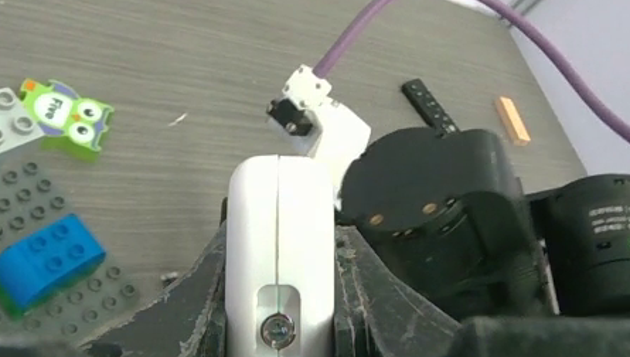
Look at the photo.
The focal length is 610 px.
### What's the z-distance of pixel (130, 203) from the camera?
It's roughly 471 millimeters from the lens.

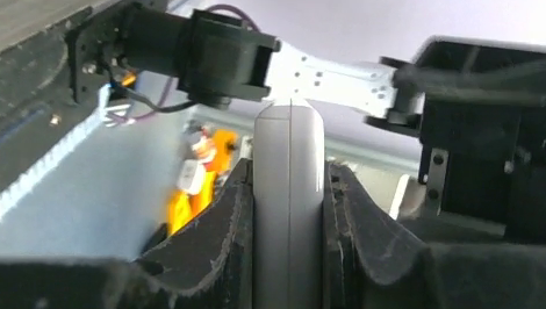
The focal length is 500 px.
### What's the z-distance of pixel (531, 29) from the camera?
It's roughly 713 millimeters from the lens.

